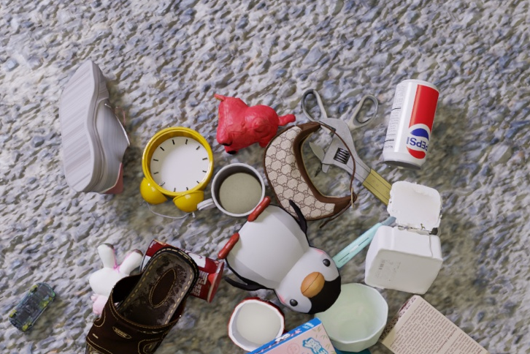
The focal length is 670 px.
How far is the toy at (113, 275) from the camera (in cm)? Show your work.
Edge pixels: (142, 252), (93, 312)
True size across the view ≈ 12.7 cm
Size in pixels = sqrt((142 - 93)^2 + (312 - 252)^2) = 77 px
Distance from the camera = focal length * true size / size in pixels = 670 * 12.7 / 77 = 110.5 cm
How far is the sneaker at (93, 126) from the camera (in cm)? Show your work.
Edge pixels: (91, 60), (97, 192)
True size across the view ≈ 21.4 cm
Size in pixels = sqrt((97 - 91)^2 + (192 - 60)^2) = 132 px
Distance from the camera = focal length * true size / size in pixels = 670 * 21.4 / 132 = 108.6 cm
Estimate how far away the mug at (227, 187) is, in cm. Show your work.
Edge pixels: (199, 203), (259, 202)
True size across the view ≈ 9.7 cm
Size in pixels = sqrt((259 - 199)^2 + (203 - 202)^2) = 60 px
Distance from the camera = focal length * true size / size in pixels = 670 * 9.7 / 60 = 108.3 cm
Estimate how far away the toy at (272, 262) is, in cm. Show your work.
Edge pixels: (242, 226), (334, 303)
True size across the view ≈ 18.7 cm
Size in pixels = sqrt((334 - 242)^2 + (303 - 226)^2) = 120 px
Distance from the camera = focal length * true size / size in pixels = 670 * 18.7 / 120 = 104.4 cm
